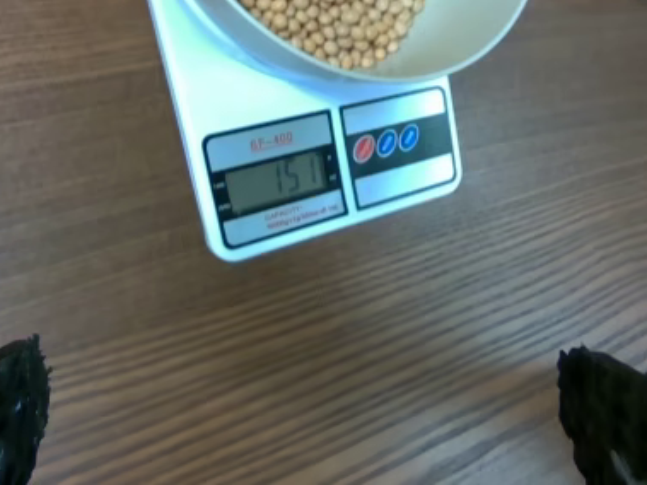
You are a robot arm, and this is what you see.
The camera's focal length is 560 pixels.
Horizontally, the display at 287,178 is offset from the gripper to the left.
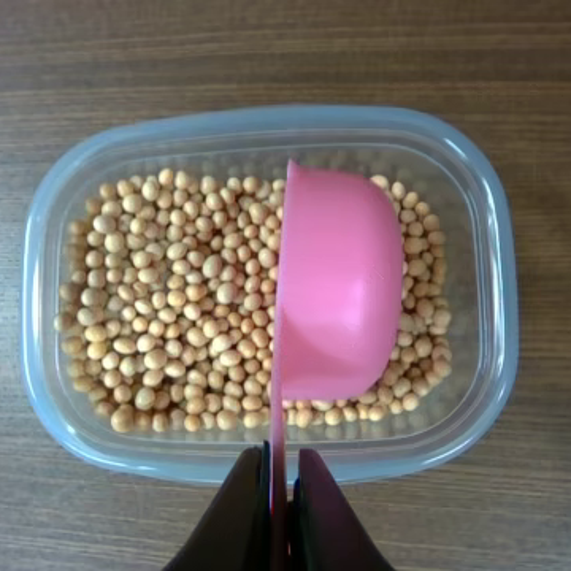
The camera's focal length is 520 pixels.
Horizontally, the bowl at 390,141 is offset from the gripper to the right.
